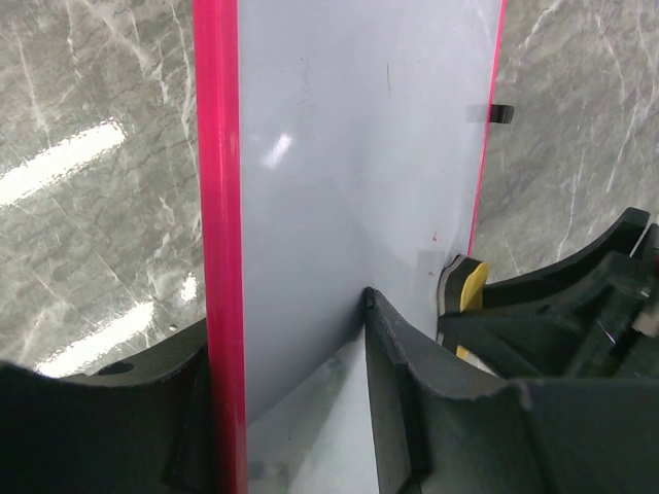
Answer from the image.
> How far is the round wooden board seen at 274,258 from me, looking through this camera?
I'd need a view that shows the round wooden board, and this one doesn't.
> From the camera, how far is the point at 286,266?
10.3 cm
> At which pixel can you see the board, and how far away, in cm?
350,174, 12.5 cm
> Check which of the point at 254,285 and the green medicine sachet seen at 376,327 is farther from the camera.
I can't answer that: there isn't a green medicine sachet in the photo.
